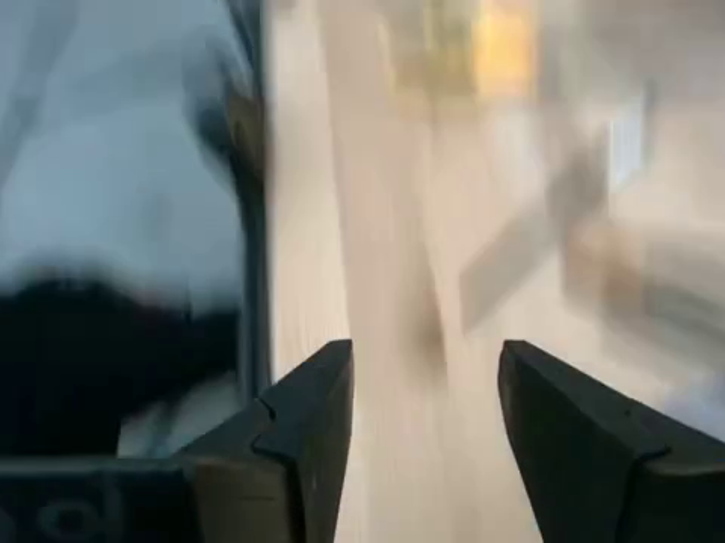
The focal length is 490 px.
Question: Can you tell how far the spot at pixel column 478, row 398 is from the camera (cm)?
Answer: Around 21.6 centimetres.

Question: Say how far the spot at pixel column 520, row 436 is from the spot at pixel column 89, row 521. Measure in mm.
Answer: Straight line: 76 millimetres.

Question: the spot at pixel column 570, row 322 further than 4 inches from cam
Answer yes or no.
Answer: Yes.

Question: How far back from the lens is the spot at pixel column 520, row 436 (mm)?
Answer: It's roughly 92 millimetres from the lens.

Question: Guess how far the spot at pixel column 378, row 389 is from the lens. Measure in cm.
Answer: Roughly 23.4 centimetres.

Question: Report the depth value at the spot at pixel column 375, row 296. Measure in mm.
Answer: The spot at pixel column 375, row 296 sits about 252 millimetres away.

